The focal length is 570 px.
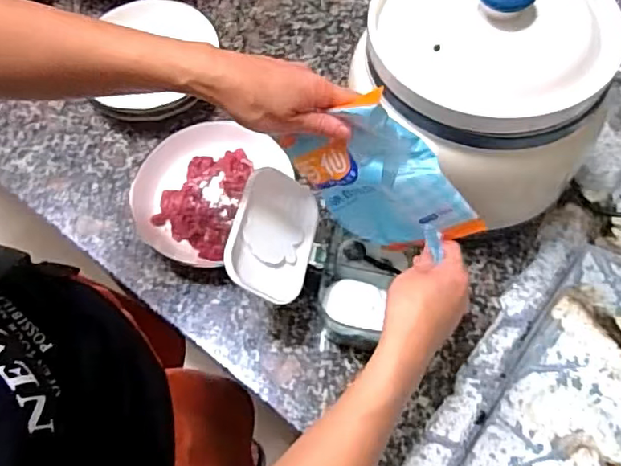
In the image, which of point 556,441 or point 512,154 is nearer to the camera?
point 512,154

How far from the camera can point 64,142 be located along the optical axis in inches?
26.43

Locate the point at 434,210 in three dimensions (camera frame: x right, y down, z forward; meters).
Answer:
(0.099, -0.018, 0.464)

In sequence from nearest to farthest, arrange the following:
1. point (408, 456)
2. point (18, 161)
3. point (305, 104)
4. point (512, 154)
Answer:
point (305, 104), point (512, 154), point (408, 456), point (18, 161)

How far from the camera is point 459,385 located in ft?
1.807

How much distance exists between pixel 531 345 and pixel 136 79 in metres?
0.440

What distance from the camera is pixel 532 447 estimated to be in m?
0.543

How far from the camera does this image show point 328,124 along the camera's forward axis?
0.432 m

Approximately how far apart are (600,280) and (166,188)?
1.533 ft

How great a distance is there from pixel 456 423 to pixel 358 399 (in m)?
0.186

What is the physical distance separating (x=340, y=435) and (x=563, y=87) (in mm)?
312

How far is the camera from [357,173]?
45.2cm

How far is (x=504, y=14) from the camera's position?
0.462 metres

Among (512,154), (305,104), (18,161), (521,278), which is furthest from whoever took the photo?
(18,161)

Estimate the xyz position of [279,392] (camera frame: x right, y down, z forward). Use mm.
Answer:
(-29, 148, 552)

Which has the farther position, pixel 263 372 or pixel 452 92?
pixel 263 372

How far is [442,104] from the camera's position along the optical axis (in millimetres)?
446

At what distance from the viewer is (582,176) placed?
2.087ft

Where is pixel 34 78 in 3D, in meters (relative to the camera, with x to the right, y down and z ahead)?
(-0.185, -0.104, 0.371)

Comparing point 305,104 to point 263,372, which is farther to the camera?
point 263,372

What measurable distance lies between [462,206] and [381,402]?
0.166 metres

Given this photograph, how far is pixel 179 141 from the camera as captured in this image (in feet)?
2.083

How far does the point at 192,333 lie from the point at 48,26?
0.321 meters
